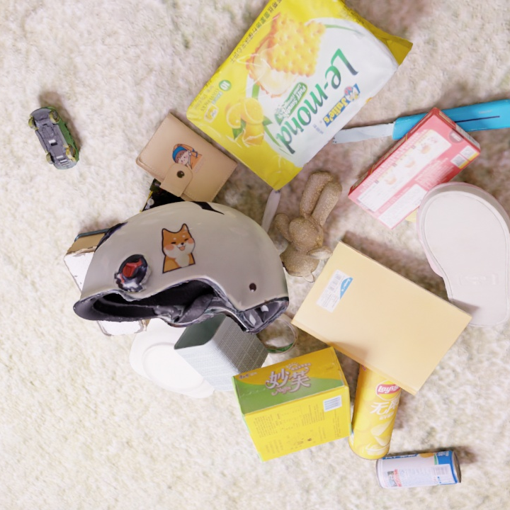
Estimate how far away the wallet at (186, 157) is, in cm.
86.8
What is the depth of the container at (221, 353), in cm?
101.3
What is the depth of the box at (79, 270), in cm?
101.8
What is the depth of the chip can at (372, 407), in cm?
102.6
